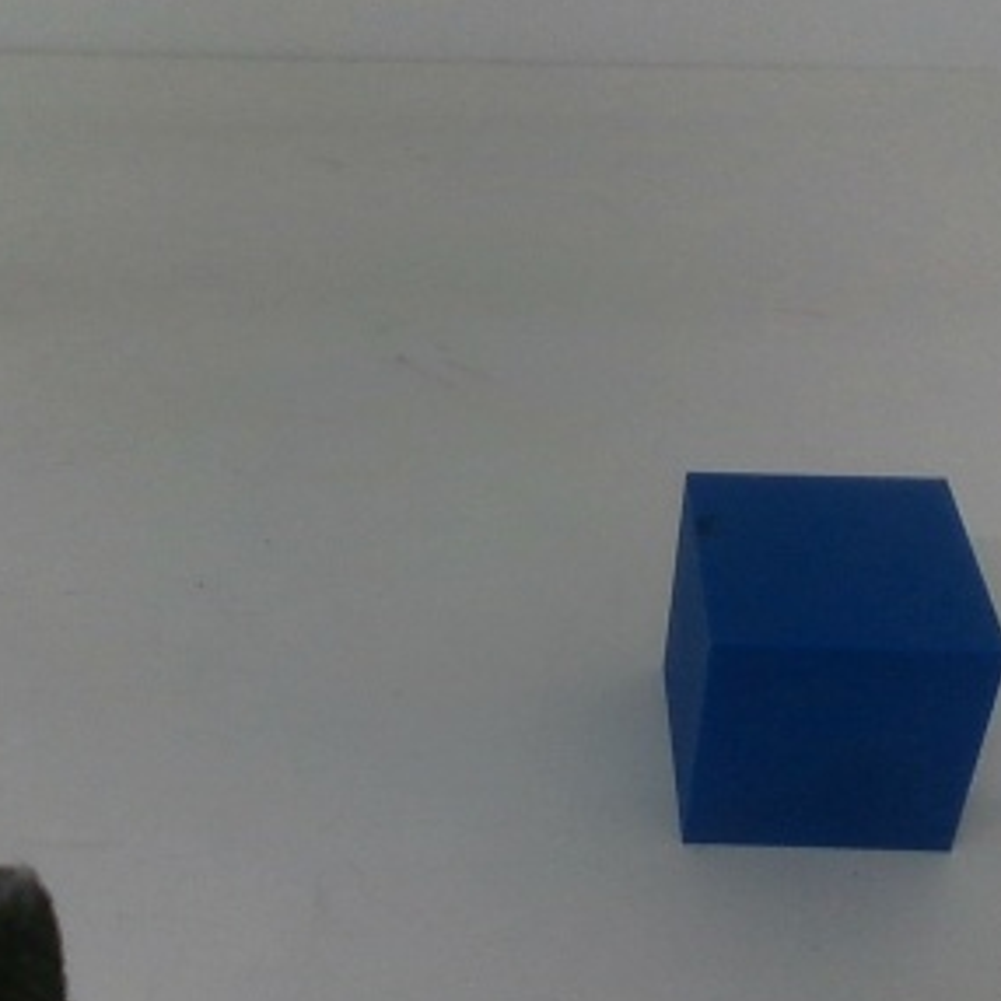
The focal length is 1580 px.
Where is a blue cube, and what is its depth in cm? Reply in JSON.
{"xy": [827, 652], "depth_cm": 27.2}
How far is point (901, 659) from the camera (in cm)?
27.2
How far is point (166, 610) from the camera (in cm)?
35.5
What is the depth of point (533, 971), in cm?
28.3
